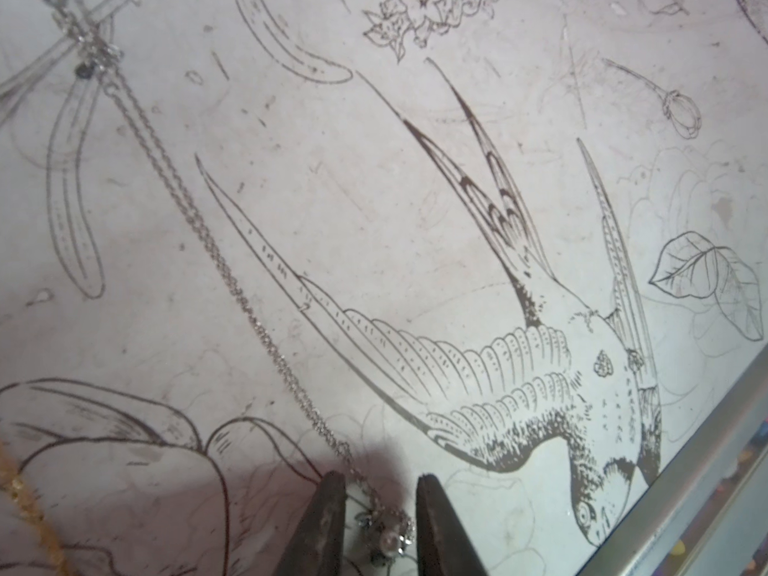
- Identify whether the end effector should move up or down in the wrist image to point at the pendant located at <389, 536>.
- Down
